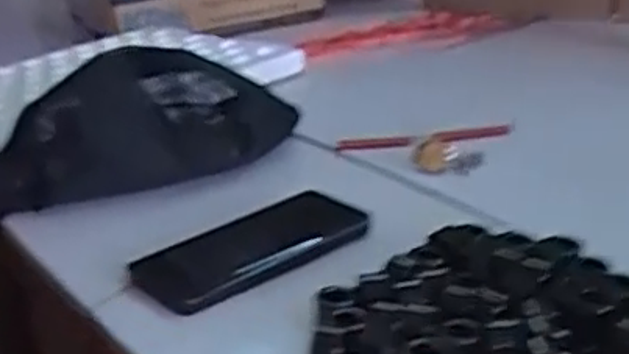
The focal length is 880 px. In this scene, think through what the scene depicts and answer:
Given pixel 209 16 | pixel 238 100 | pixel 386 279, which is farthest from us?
pixel 209 16

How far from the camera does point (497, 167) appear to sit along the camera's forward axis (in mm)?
1013

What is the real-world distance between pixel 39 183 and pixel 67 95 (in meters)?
0.079

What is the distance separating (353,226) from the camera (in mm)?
633

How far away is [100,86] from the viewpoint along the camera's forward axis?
2.501 ft

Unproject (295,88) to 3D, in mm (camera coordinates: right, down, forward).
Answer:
(-22, -108, 1076)

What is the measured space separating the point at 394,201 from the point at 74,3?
0.970 meters

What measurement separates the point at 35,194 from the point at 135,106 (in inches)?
4.43

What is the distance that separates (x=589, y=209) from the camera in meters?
0.978

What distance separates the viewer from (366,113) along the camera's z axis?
104.1cm

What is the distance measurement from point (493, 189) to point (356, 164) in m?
0.306

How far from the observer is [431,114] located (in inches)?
39.85

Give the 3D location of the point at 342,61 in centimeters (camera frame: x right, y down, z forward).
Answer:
(3.6, -14.6, 112.1)

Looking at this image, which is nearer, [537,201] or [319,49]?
[537,201]

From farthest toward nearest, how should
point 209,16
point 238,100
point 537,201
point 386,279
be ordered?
point 209,16, point 537,201, point 238,100, point 386,279

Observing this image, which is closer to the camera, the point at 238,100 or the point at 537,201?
the point at 238,100

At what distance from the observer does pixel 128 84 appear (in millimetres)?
767

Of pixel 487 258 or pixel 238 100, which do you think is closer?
pixel 487 258

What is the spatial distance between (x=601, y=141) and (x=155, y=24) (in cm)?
64.2

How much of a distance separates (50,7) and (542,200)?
1.852 m

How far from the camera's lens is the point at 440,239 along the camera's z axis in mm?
576

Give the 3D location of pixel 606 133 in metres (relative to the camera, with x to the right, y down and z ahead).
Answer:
(0.309, -0.046, 0.926)

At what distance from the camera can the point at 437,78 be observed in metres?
1.028
